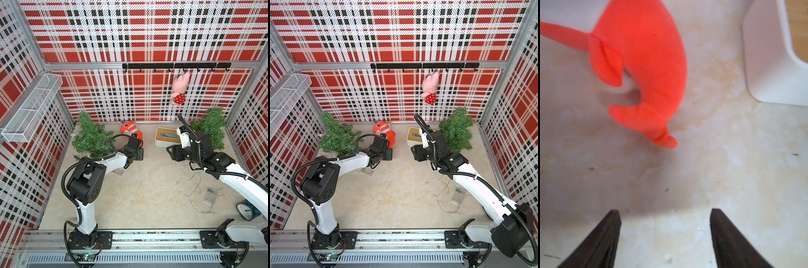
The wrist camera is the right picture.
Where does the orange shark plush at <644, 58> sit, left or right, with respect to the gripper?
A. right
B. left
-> B
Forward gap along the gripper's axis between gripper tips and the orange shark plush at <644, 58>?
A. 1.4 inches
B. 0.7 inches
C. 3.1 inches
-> C
